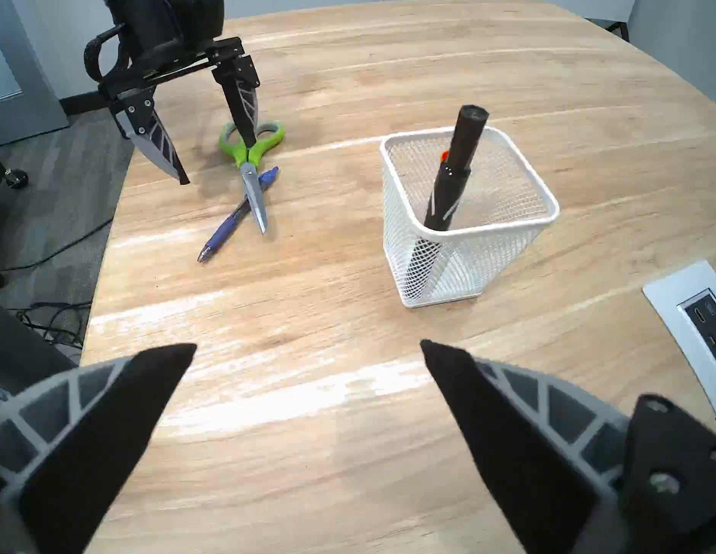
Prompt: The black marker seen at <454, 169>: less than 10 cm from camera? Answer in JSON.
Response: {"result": false}

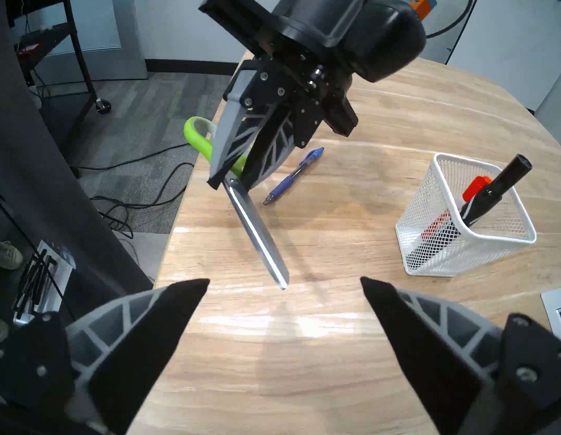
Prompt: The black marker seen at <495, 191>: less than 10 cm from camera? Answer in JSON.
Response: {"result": false}

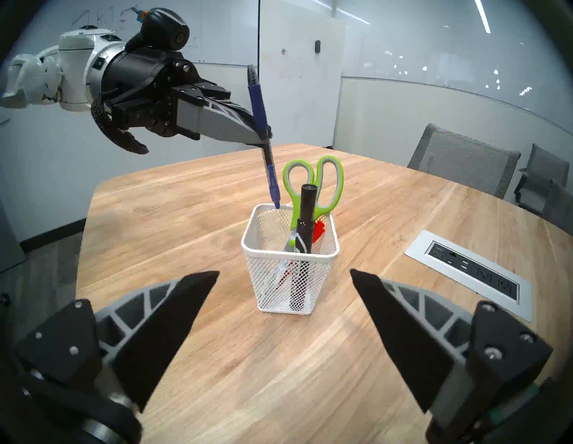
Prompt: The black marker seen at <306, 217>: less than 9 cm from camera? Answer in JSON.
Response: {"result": false}

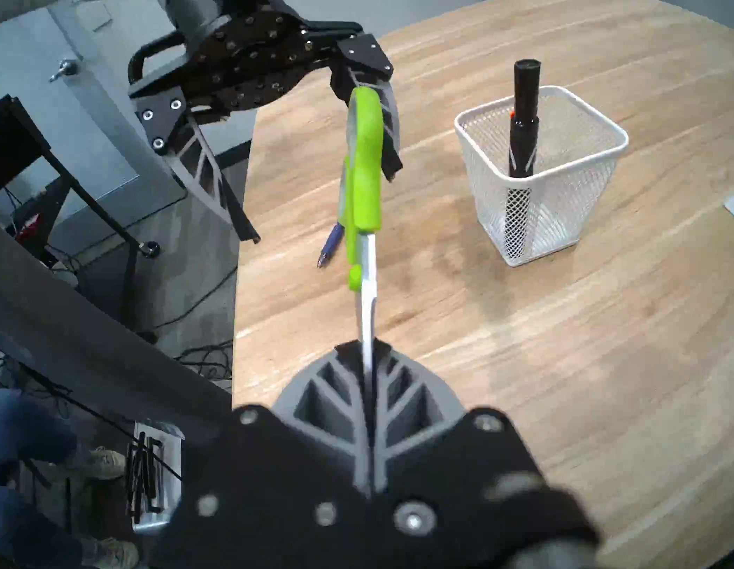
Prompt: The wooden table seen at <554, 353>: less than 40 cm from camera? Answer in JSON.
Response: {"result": true}

